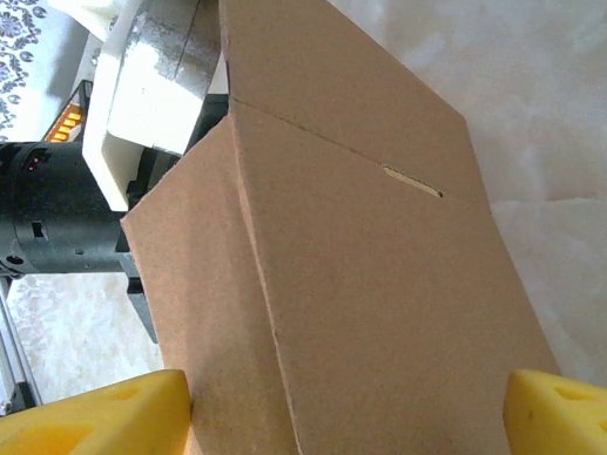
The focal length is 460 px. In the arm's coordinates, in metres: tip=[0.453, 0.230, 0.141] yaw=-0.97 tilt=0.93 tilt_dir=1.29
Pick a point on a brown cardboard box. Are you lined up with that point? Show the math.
Brown cardboard box: at (339, 305)
Spot straight below the gripper: (349, 393)
Offset right in the image ≈ 0.002 m
Offset up in the image ≈ 0.018 m
Image right, in the arm's axes = (cos(yaw), sin(yaw)) = (cos(-0.97), sin(-0.97)) = (0.565, -0.825)
Image up, in the arm's axes = (-sin(yaw), cos(yaw)) = (0.825, 0.565)
Move = offset right * image right + offset up * image up = 0.002 * (0.565, -0.825) + 0.018 * (0.825, 0.565) = (0.016, 0.009) m
Target = tip + move = (0.453, 0.230) + (0.016, 0.009) = (0.469, 0.239) m
Length of the move = sqrt(0.016^2 + 0.009^2) = 0.018 m
Lined up (within 0.02 m)? 0.018 < 0.02, so yes
